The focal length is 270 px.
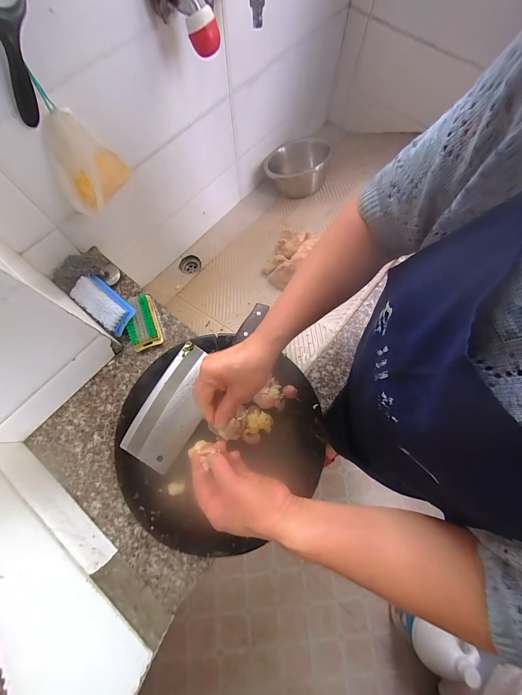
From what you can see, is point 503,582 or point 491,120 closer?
point 491,120

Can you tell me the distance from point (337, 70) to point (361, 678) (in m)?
1.884

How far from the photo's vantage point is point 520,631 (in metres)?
0.191

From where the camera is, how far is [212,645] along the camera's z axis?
36.94 inches

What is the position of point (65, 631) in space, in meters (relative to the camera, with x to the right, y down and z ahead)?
(-0.197, 0.287, 0.275)

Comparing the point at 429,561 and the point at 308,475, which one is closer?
the point at 429,561

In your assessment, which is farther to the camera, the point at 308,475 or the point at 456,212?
the point at 308,475

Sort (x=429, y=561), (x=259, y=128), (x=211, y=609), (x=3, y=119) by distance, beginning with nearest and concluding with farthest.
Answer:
(x=429, y=561) → (x=3, y=119) → (x=259, y=128) → (x=211, y=609)

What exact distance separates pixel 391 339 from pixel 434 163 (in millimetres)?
154

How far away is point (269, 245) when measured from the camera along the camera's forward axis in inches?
28.20

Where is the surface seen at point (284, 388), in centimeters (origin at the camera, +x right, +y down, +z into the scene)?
(3.8, 6.5, 43.7)

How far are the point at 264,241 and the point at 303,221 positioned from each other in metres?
0.113

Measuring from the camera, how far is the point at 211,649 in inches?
36.85

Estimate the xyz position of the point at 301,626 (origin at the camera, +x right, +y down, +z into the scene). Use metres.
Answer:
(0.143, 0.983, 0.962)

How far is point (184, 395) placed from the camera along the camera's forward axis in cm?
43.8

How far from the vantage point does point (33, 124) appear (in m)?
0.360

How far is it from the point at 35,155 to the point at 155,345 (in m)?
0.312

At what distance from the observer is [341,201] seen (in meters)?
0.716

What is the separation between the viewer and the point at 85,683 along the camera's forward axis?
253 millimetres

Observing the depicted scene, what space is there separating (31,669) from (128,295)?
1.583 ft

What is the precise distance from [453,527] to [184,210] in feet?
2.478

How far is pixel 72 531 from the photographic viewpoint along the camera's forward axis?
37.0 cm

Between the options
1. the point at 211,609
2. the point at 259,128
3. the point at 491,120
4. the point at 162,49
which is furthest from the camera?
the point at 211,609
